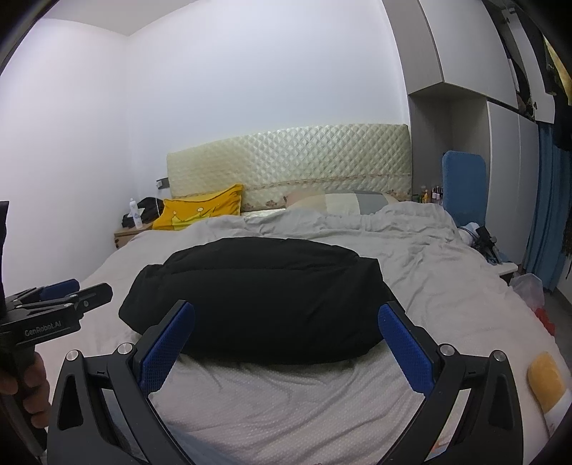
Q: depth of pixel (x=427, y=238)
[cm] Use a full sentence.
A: In camera coordinates, pixel (x=427, y=238) has a depth of 74.7 cm.
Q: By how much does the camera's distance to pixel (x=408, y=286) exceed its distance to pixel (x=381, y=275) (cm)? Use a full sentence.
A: The additional distance from the camera to pixel (x=408, y=286), beyond pixel (x=381, y=275), is 15.4 cm.
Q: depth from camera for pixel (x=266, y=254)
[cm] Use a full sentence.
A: In camera coordinates, pixel (x=266, y=254) has a depth of 46.4 cm.
